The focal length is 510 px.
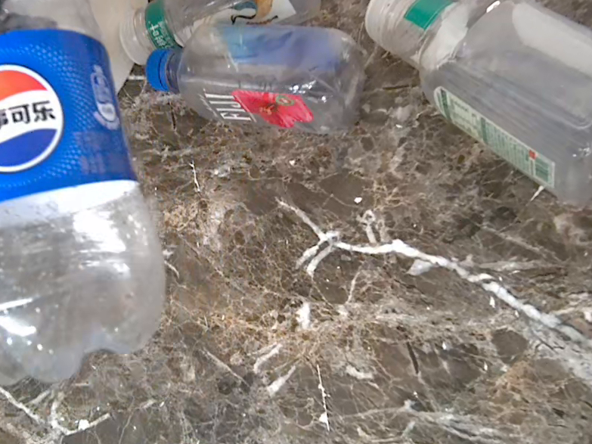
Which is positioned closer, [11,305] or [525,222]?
[11,305]

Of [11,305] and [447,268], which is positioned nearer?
[11,305]

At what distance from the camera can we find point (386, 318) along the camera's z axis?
12.13 inches

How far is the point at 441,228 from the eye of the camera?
12.33 inches

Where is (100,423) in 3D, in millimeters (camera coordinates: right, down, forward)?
(-142, 136, 349)

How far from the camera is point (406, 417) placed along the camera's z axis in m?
0.29

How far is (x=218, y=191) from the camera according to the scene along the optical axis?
371mm

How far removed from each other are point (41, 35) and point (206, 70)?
0.720 ft

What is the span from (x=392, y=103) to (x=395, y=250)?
0.308ft

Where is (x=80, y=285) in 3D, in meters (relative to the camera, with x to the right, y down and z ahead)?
(-0.060, 0.016, 0.133)

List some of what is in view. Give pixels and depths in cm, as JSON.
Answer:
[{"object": "FIJI bottle", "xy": [264, 84], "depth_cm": 31.8}, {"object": "Pepsi bottle", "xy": [20, 127], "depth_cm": 12.6}, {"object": "white-capped square bottle", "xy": [531, 88], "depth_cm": 25.8}]

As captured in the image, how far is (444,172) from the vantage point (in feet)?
1.06

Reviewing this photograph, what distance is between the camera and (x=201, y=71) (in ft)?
1.14

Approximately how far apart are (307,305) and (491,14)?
18.3 centimetres

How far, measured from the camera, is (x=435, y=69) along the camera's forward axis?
291 millimetres

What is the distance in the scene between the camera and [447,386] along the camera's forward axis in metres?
0.29

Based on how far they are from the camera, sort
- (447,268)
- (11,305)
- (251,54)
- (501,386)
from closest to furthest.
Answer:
1. (11,305)
2. (501,386)
3. (447,268)
4. (251,54)

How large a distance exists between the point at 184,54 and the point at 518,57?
217mm
